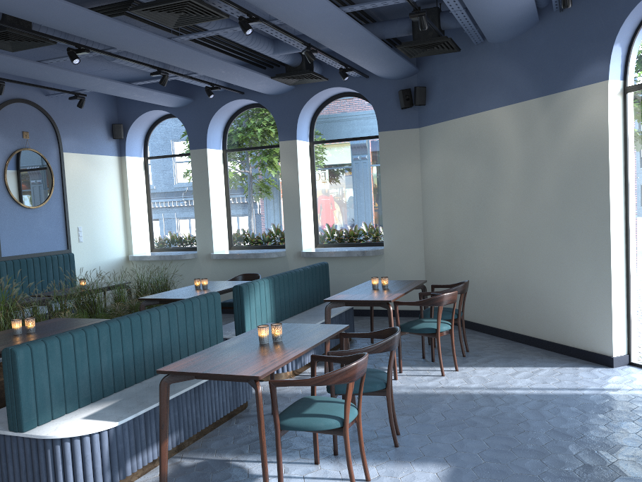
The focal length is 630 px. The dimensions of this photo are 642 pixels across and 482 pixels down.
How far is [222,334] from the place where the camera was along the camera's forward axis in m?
5.64

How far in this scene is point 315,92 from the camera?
9.32 m

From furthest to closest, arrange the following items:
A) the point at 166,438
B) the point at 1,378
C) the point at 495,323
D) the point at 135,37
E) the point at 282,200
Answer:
the point at 282,200 → the point at 495,323 → the point at 135,37 → the point at 1,378 → the point at 166,438

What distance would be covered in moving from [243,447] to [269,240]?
612cm

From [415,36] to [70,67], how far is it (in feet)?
17.5

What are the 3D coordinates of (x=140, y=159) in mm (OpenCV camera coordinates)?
(-3174, -1422, 11076)

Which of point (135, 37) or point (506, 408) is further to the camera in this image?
point (135, 37)

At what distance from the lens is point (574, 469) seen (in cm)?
374

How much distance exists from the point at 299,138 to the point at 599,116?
479 cm

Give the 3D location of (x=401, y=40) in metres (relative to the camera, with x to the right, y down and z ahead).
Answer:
(1.12, -2.79, 8.73)

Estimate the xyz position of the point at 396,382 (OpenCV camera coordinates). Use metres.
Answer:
(0.70, 1.32, 5.77)

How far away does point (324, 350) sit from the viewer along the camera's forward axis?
6.75m

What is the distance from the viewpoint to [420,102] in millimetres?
8481

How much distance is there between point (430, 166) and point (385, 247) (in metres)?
1.36

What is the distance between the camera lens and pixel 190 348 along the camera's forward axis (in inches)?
204

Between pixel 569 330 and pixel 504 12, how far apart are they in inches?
126

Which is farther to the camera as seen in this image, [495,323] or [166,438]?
[495,323]

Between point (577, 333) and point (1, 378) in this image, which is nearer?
point (1, 378)

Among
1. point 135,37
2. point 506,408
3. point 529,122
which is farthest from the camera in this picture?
point 529,122

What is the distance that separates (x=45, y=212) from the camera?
9254 mm

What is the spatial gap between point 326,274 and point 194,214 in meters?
3.80

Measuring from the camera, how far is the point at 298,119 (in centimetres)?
948

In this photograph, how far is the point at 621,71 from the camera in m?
5.74
